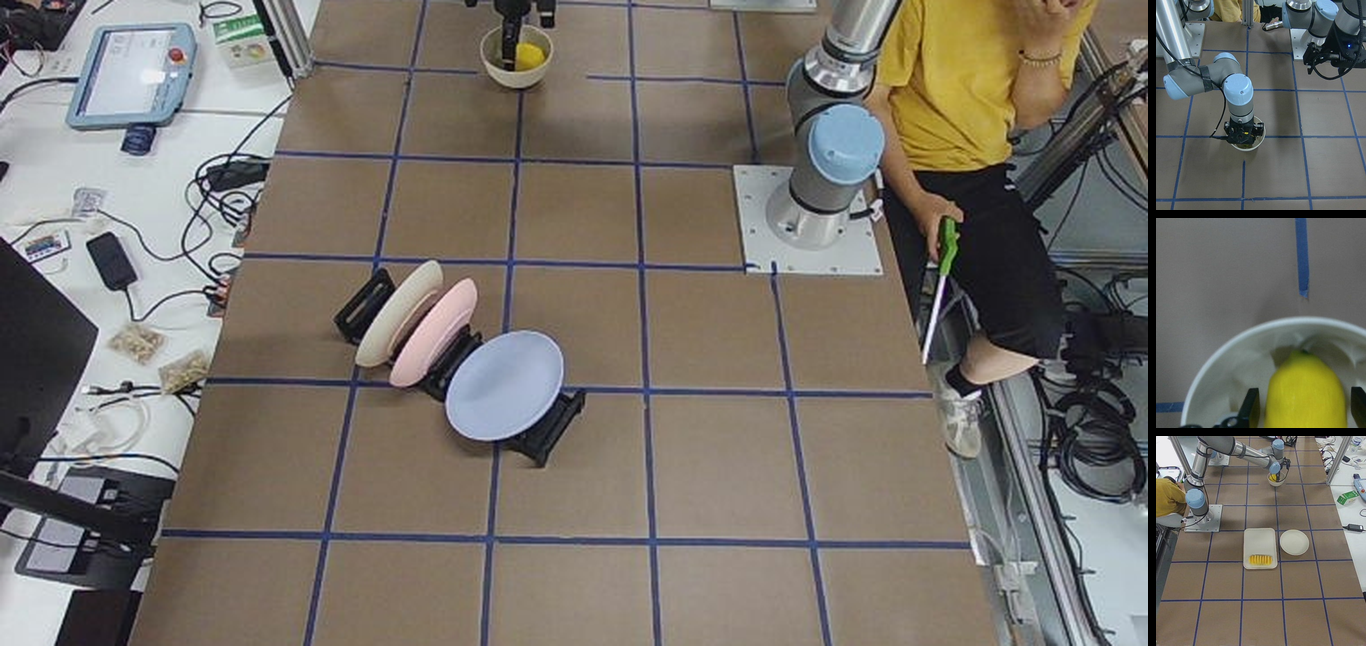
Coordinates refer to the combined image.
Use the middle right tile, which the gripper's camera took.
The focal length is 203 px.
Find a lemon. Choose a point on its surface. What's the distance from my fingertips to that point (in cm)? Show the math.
Where the fingertips would meet: pixel (1304, 396), depth ≈ 16.0 cm
Lemon: pixel (1304, 389), depth ≈ 13.3 cm
Ahead = object depth − fingertip depth = 13.3 − 16.0 = -2.7 cm
Right of the fingertips ≈ -0.2 cm
Down from the fingertips ≈ -1.4 cm
Straight-line distance = √(ahead² + right² + down²) = √((-2.7)² + (-0.2)² + (-1.4)²) = 3.0 cm
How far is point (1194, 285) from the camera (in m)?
0.190
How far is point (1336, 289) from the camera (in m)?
0.182
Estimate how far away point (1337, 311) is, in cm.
18.3
